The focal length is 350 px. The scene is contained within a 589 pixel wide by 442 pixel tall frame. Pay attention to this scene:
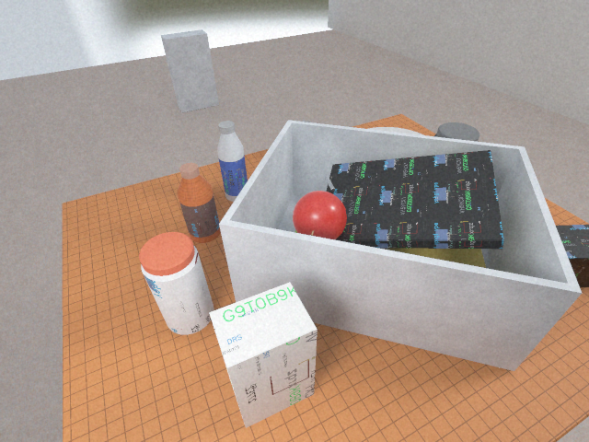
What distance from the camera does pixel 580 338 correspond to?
50.1 centimetres

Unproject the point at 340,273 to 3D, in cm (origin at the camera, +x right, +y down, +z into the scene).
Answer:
(5.8, 6.5, 43.5)

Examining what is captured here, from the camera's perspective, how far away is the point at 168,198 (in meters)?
0.763

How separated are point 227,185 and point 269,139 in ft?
6.778

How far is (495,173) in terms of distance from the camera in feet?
1.966

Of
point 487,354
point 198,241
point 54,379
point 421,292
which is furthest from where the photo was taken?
point 54,379

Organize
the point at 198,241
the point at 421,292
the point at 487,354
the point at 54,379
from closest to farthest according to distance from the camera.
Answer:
the point at 421,292 < the point at 487,354 < the point at 198,241 < the point at 54,379

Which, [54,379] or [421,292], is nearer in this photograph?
[421,292]

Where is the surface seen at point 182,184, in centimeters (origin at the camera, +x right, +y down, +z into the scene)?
(-18.8, -6.1, 58.9)

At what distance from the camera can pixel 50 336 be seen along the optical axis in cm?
147.6

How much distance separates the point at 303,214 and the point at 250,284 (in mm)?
132

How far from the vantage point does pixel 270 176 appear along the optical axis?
57.5cm

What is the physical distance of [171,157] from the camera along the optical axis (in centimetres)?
253.4

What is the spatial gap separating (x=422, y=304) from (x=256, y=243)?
219 mm

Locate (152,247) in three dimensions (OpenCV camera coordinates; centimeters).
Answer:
(-18.0, 3.3, 44.4)

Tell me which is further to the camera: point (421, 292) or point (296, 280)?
point (296, 280)

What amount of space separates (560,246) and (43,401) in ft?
5.355

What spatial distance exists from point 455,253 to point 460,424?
0.788 ft

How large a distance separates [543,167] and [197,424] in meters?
2.715

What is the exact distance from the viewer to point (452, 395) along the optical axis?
0.446 meters

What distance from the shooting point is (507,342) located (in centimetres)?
43.2

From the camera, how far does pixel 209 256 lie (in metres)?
0.632
